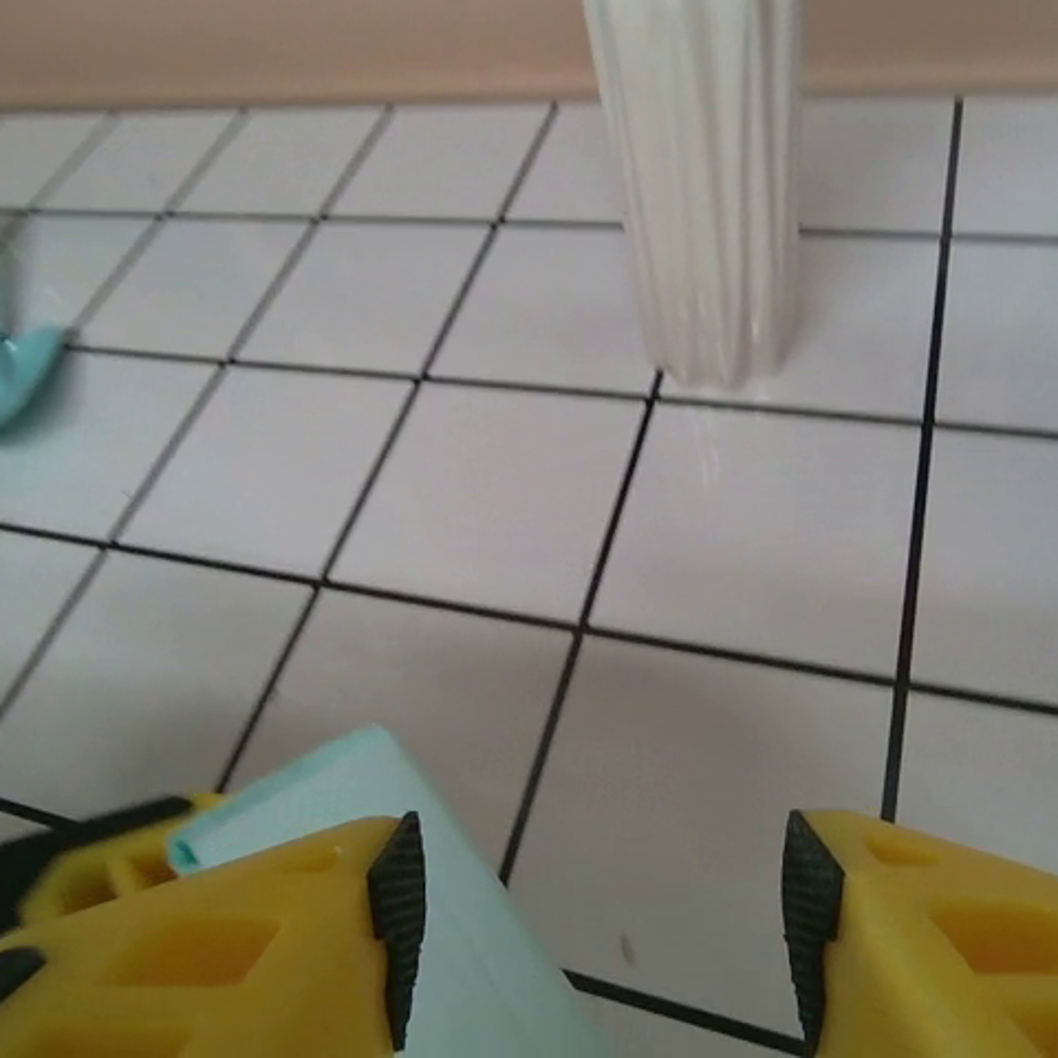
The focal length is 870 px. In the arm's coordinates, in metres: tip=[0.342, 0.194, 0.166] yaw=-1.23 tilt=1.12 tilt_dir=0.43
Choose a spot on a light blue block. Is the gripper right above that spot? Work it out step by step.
Light blue block: at (492, 997)
Where the gripper would land: (714, 1044)
Error right in the picture ≈ -0.027 m
Error up in the picture ≈ -0.004 m
Picture right, in the arm's axes = (cos(yaw), sin(yaw)) = (cos(-1.23), sin(-1.23)) = (0.334, -0.942)
Picture up, in the arm's axes = (-sin(yaw), cos(yaw)) = (0.942, 0.334)
Move = error right × picture right + error up × picture up = -0.027 × (0.334, -0.942) + (-0.004) × (0.942, 0.334) = (-0.013, 0.024) m
Goal = tip + move = (0.342, 0.194) + (-0.013, 0.024) = (0.329, 0.218) m
Length of the move = √((-0.013)² + 0.024²) = 0.027 m
Lined up (within 0.02 m)? 0.027 ≥ 0.02, so no
